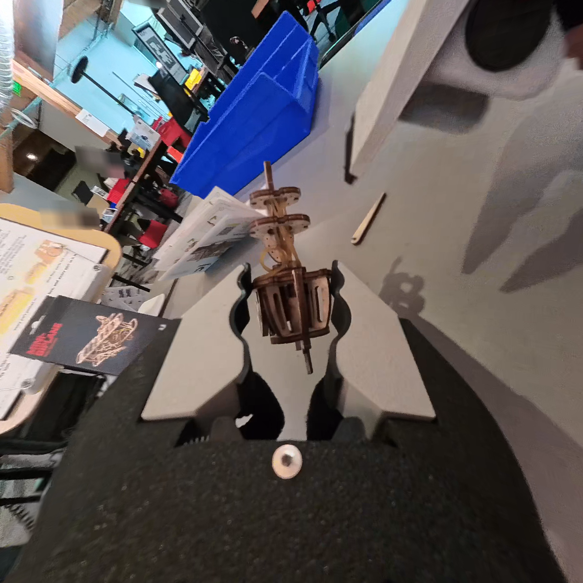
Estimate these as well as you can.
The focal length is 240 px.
(1) What's the range from the camera to the spot at (559,293)? A rough figure will do.
Solution: 0.11 m
(2) What's the range from the camera to the spot at (155,363)? A rough figure will do.
Solution: 0.08 m
(3) What's the range from the camera to the spot at (209,60)? A rough figure will do.
Solution: 2.50 m
(4) What's the range from the camera to the spot at (534,70)? A rough figure will do.
Solution: 0.09 m
(5) What's the range from the camera to the spot at (390,400)? A rough figure will do.
Solution: 0.07 m
(6) What's the range from the camera to the spot at (379,95)? A rough figure will do.
Solution: 0.09 m
(7) Quick one: depth of the spot at (158,66)? A rough figure will do.
Solution: 2.10 m
